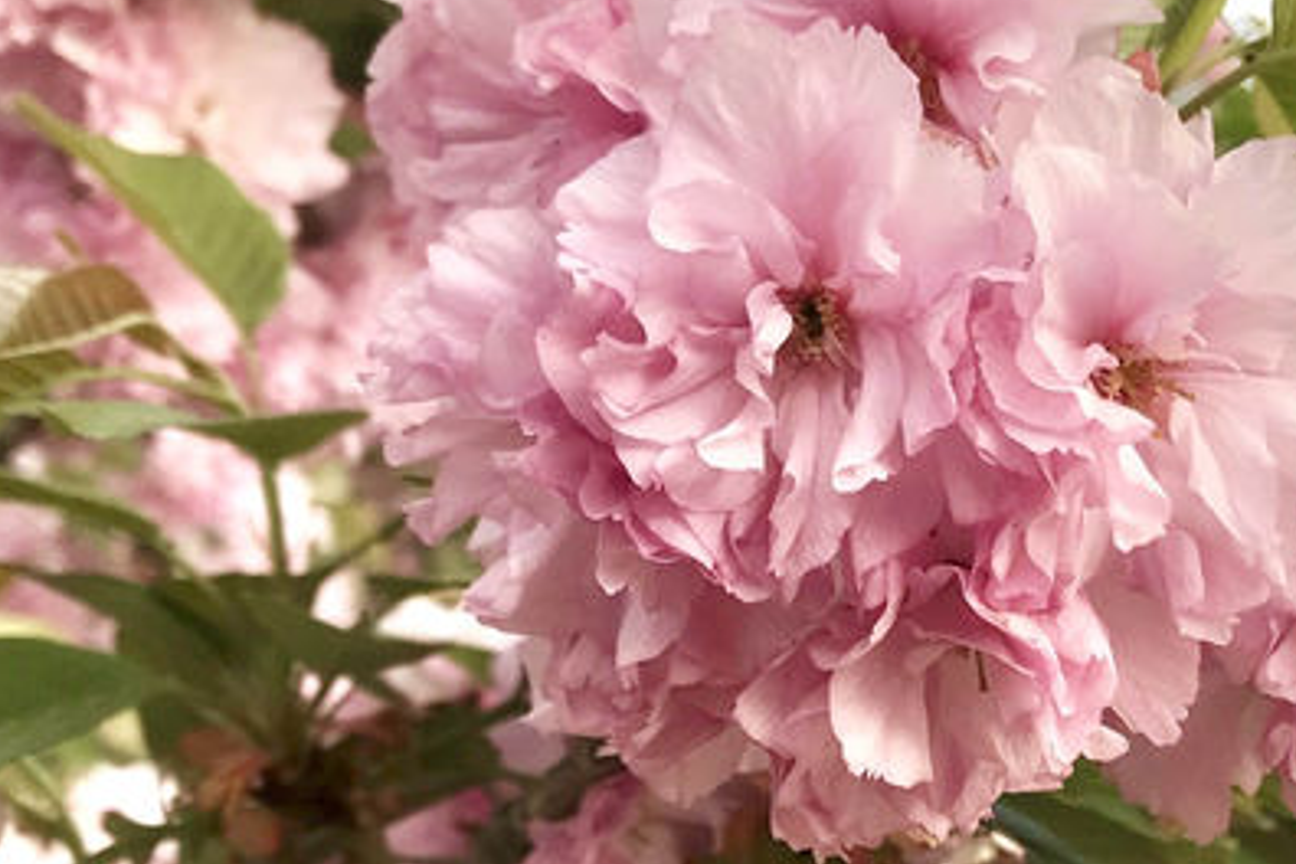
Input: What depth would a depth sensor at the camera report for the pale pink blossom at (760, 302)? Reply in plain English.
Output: 24cm.
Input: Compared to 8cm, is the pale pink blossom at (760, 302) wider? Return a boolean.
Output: false
